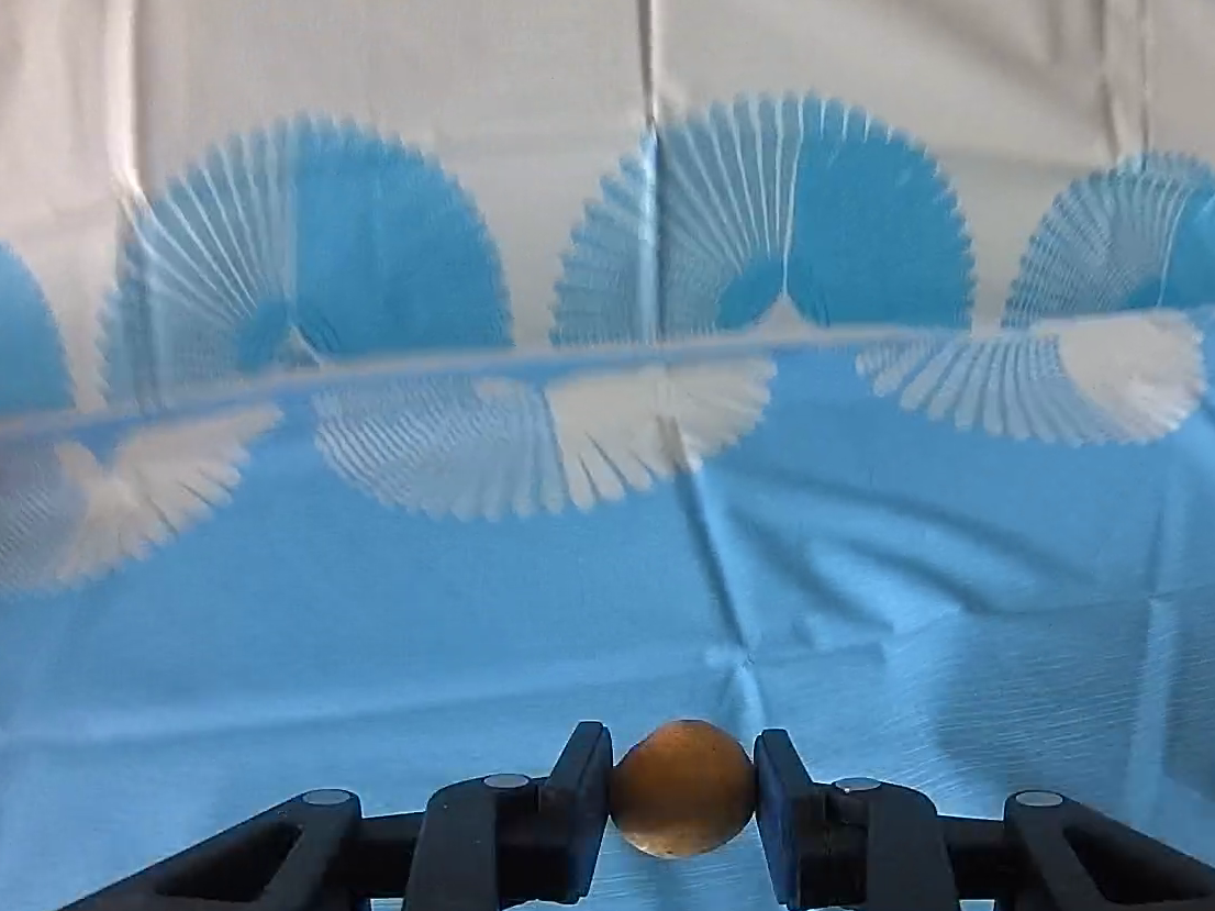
- estimated width of the yellow-brown round fruit: 2.3 centimeters
- the yellow-brown round fruit z-depth: 12.2 centimeters
